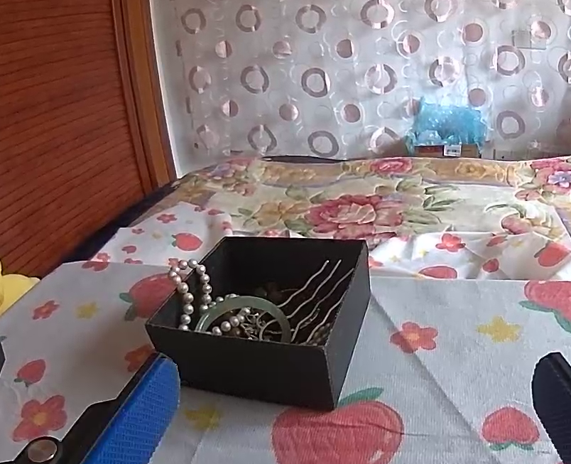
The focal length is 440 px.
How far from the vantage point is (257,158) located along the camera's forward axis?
158.3 centimetres

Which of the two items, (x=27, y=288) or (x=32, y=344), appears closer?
(x=32, y=344)

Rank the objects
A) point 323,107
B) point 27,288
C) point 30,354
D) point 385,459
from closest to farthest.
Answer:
1. point 385,459
2. point 30,354
3. point 27,288
4. point 323,107

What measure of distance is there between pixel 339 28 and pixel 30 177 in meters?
1.543

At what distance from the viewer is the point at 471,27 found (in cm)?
174.2

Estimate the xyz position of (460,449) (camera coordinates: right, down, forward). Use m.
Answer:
(0.096, 0.126, 0.215)

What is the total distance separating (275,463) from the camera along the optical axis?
23.3 cm

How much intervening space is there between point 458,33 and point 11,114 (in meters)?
1.829

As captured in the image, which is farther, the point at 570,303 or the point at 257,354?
the point at 570,303

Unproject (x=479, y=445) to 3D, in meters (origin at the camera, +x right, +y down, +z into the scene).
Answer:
(0.107, 0.124, 0.213)

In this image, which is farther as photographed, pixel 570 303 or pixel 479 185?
pixel 479 185

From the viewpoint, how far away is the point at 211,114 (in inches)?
91.36

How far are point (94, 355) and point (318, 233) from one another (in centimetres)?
79.2

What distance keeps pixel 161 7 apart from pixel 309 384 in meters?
2.391

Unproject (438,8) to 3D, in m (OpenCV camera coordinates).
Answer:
(0.674, -1.046, 1.754)

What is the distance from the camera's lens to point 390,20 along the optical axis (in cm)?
184.2

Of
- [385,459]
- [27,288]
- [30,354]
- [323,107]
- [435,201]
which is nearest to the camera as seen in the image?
[385,459]

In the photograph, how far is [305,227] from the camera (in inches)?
44.63

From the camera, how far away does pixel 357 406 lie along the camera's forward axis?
262 mm

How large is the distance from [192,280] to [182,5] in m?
2.199

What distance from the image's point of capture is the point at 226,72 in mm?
2191

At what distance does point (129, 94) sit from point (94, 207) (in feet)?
1.303

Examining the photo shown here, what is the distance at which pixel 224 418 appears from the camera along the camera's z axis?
0.887 feet
